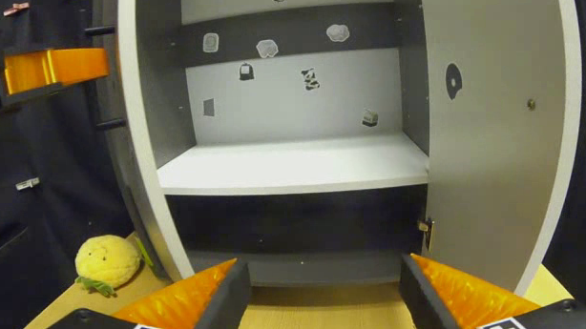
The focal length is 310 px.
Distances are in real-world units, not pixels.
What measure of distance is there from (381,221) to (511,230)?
43.5 centimetres

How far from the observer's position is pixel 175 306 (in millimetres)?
107

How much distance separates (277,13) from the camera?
574 mm

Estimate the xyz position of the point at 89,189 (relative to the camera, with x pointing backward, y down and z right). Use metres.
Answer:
(-0.840, 0.116, -0.668)

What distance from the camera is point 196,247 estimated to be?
58.7 centimetres

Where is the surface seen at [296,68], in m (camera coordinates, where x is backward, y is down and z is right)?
(-0.613, -0.229, 0.005)

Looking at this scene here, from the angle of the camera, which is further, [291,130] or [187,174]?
[291,130]

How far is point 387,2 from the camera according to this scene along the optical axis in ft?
1.757

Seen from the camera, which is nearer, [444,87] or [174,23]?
[444,87]

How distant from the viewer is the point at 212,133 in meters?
0.691

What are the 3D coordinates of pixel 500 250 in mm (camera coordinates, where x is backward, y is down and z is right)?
(-206, 90, 171)

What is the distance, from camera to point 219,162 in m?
0.554

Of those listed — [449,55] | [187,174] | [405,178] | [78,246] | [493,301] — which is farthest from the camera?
[78,246]

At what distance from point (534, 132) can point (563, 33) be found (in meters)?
0.077

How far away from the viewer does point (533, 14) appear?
12.1 centimetres

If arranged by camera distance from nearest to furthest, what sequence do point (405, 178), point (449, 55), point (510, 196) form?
point (510, 196)
point (449, 55)
point (405, 178)

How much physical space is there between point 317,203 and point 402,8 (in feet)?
1.722

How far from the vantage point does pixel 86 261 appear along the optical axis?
53.4 cm

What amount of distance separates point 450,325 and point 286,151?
0.512m

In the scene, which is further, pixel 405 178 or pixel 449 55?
pixel 405 178

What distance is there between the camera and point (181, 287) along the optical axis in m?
0.123

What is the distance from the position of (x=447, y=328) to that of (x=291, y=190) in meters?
0.350

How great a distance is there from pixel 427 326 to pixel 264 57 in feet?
2.042
